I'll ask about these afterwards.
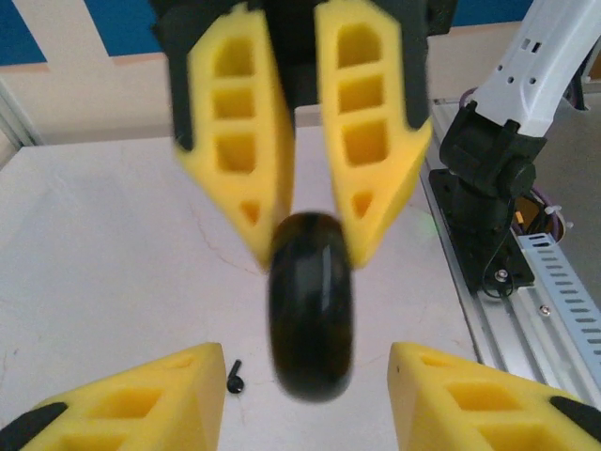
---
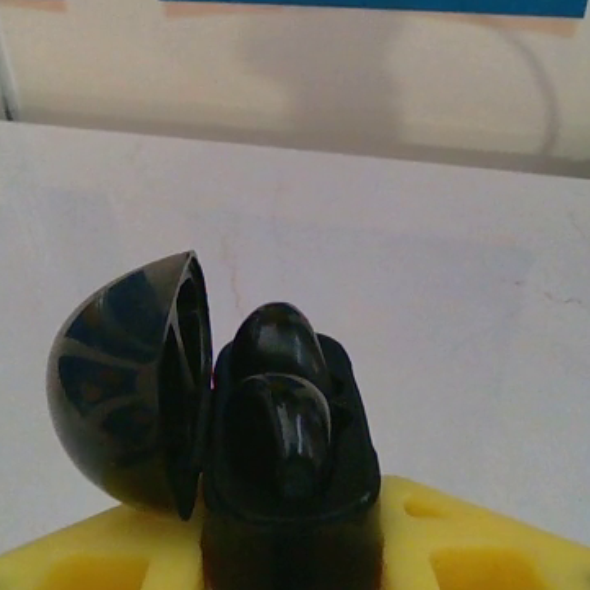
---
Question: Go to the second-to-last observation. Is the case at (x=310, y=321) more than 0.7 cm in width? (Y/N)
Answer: Y

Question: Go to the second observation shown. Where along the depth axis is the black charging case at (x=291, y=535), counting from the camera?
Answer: ~6.3 cm

